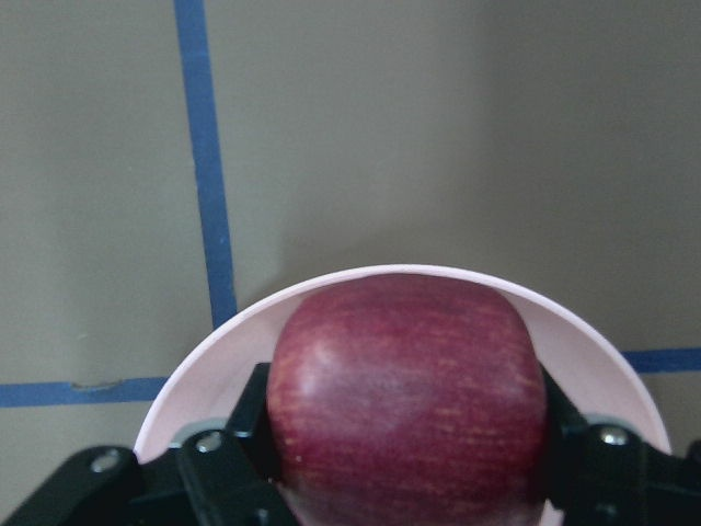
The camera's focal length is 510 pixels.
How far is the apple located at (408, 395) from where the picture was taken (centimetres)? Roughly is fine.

The depth is 12 centimetres.

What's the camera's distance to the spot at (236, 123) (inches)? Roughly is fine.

It's 7 inches away.

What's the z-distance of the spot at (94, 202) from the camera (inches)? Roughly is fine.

Roughly 7 inches.

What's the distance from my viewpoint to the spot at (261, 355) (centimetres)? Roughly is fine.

Maybe 18 centimetres.

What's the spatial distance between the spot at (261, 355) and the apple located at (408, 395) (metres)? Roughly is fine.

Around 0.08 metres, point to point.

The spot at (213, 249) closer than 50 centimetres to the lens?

Yes

